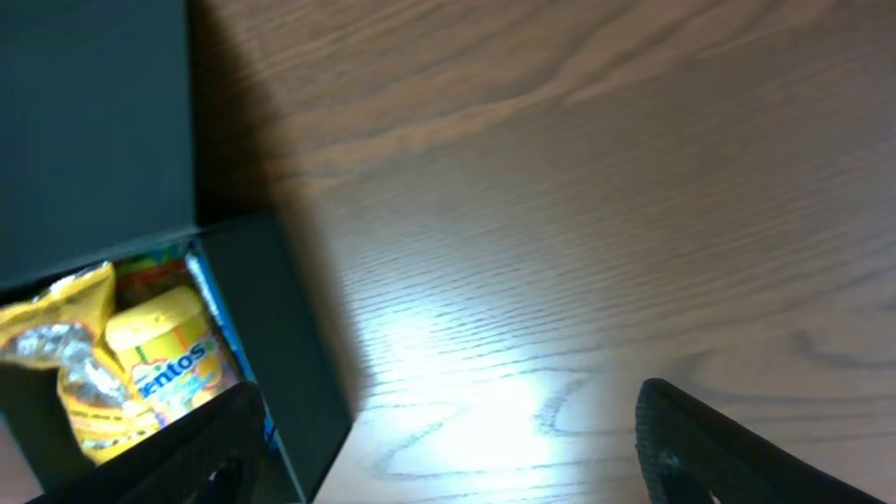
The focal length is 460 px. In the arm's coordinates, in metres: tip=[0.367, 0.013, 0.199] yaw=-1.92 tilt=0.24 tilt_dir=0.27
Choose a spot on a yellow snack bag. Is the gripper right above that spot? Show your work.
Yellow snack bag: at (51, 326)
Spot straight below the gripper: (491, 230)
Offset right in the picture ≈ -0.269 m
Offset up in the picture ≈ -0.057 m
Picture right, in the arm's axes = (cos(yaw), sin(yaw)) = (cos(-1.92), sin(-1.92)) = (-0.342, -0.940)
Picture up, in the arm's axes = (-sin(yaw), cos(yaw)) = (0.940, -0.342)
Move = offset right × picture right + offset up × picture up = -0.269 × (-0.342, -0.940) + (-0.057) × (0.940, -0.342) = (0.038, 0.272) m
New position = tip + move = (0.367, 0.013) + (0.038, 0.272) = (0.405, 0.285) m
Length of the move = √(0.038² + 0.272²) = 0.275 m
Lined up (within 0.02 m)? 0.275 ≥ 0.02, so no
